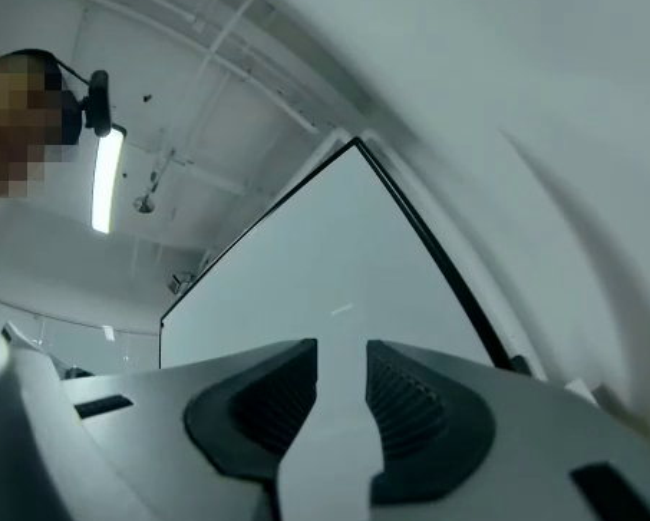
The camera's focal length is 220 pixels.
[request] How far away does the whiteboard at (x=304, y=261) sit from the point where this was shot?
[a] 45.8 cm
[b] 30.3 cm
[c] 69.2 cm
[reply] a
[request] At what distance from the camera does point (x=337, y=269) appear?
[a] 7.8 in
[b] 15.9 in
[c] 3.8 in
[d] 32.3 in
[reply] b
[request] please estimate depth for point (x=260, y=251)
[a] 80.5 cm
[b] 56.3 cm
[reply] b
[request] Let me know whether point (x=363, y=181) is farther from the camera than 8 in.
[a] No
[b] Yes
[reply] b
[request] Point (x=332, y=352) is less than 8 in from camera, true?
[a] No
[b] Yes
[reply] a
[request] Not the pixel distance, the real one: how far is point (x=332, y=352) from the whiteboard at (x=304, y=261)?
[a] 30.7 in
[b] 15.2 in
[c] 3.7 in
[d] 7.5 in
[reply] d
